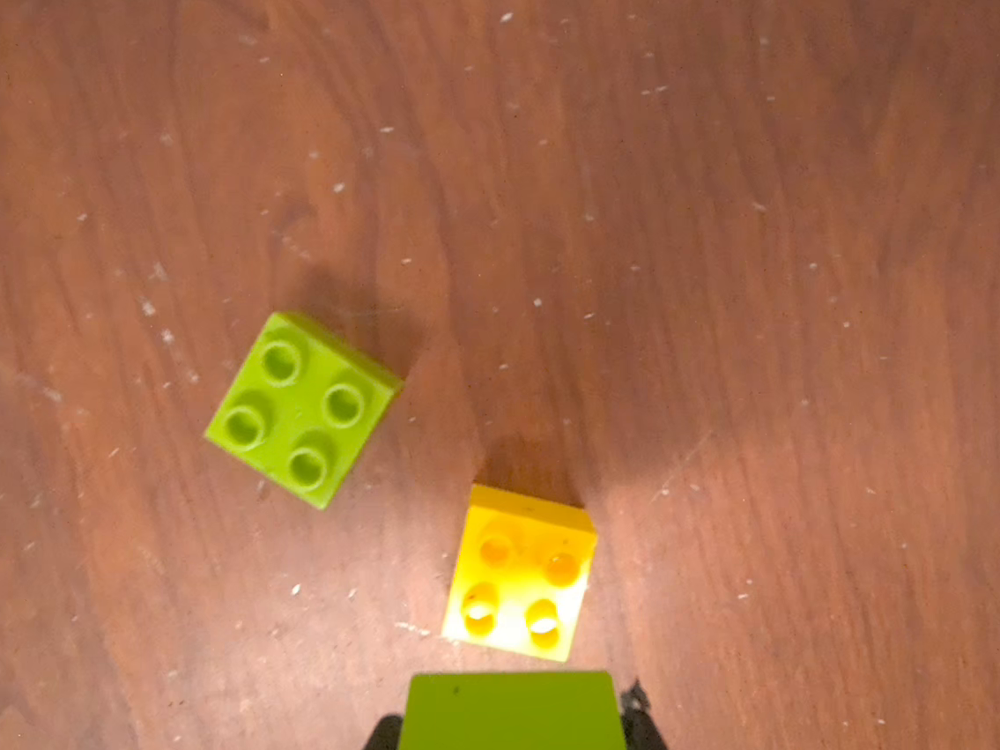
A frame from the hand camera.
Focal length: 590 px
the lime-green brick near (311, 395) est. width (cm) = 3.1
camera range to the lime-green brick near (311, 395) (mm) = 134
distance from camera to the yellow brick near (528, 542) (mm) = 141
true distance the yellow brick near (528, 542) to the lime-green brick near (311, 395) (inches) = 2.3
